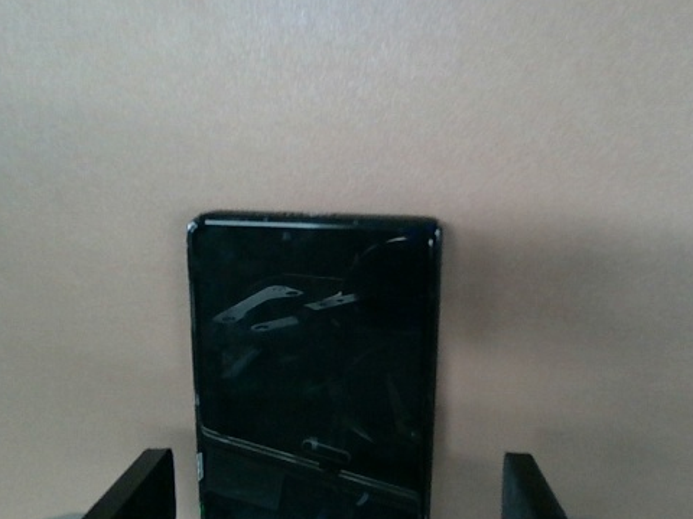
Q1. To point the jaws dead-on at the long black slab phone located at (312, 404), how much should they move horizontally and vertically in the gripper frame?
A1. 0.9 cm left, 1.8 cm up.

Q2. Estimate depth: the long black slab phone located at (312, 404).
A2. 16.4 cm.

